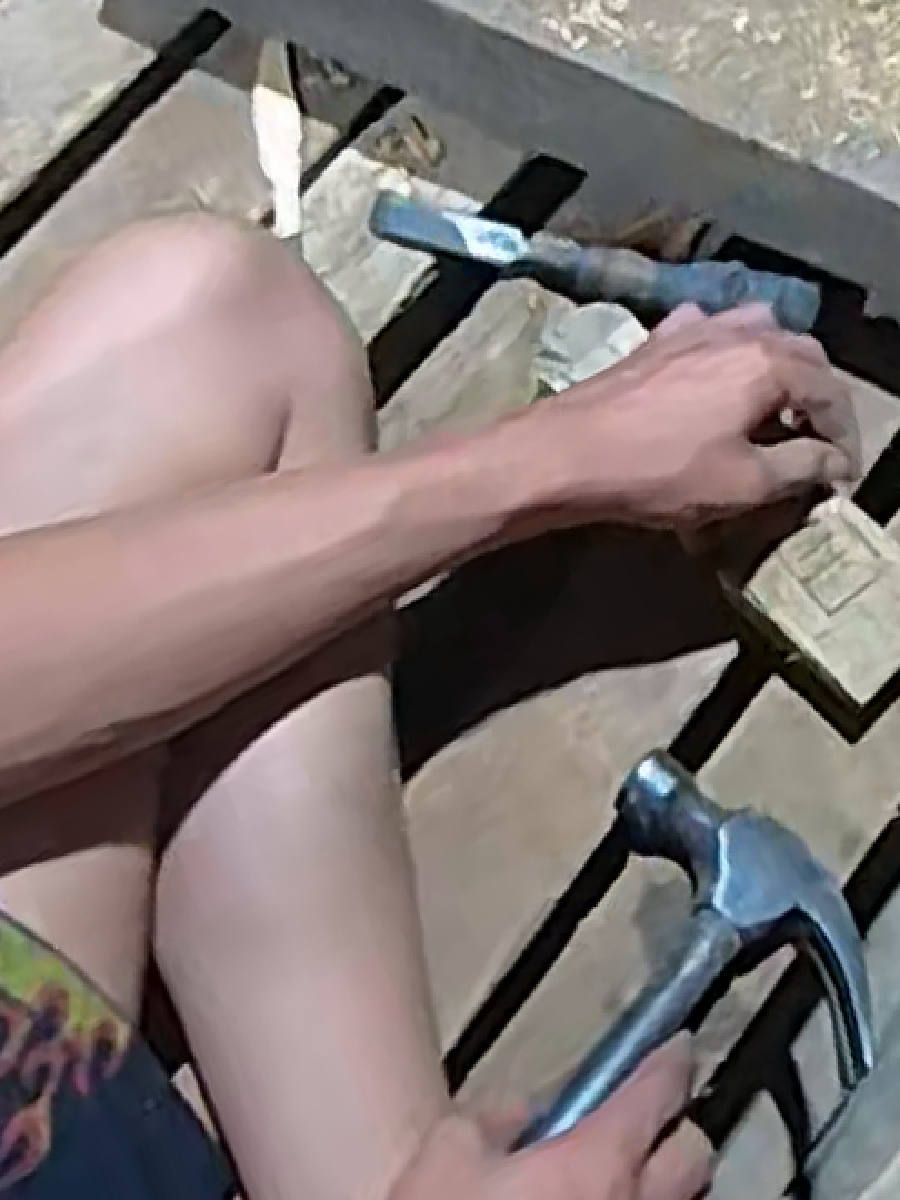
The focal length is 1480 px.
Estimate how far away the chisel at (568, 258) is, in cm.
62.5
